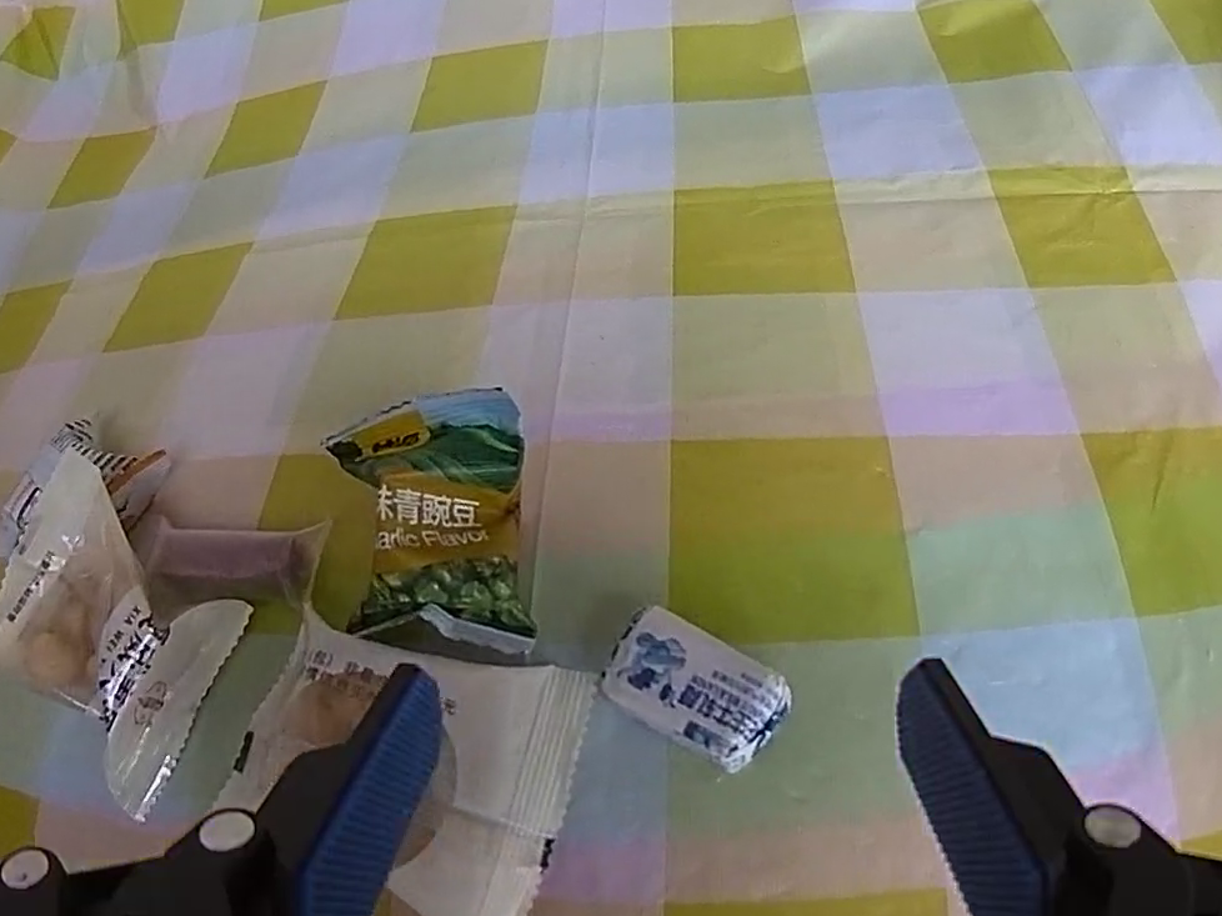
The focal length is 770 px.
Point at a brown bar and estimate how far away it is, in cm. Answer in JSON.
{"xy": [230, 560], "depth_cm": 17.1}
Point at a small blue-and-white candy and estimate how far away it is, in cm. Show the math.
Location: (702, 691)
Edge pixels: (616, 644), (773, 734)
Apparent size = sqrt((773 - 616)^2 + (734 - 644)^2) = 181 px
Actual size: about 3.6 cm
Distance from the camera = focal length * actual size / apparent size = 770 * 3.6 / 181 = 15.3 cm
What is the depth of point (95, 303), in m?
0.260
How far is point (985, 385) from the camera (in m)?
0.202
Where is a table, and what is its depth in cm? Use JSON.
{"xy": [922, 284], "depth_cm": 22.4}
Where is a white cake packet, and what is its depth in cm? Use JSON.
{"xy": [501, 781], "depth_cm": 14.1}
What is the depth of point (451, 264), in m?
0.246
